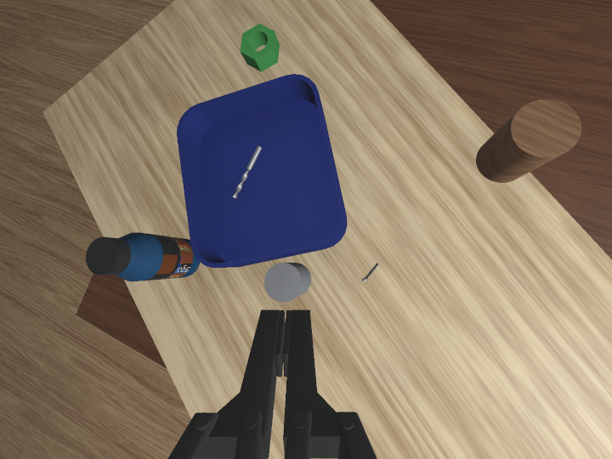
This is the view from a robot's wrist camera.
What would it take, sideways and vertically, for the arm to point at the tray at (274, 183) in millimeters? 24 mm left; 3 mm up
Does point (107, 88) lie left or right of the jaws? Left
What lateral offset do the fingertips have to make up to be aligned with the bolt in millimeters? 73 mm right
left shift needed to align gripper with the bottle? Yes
Relative to the gripper's current aim, how far over and up or down is the nut in millimeters? 46 mm left; 143 mm up
Compared with the jaws, is the cylinder at (529, 140) on the left or the right? Right
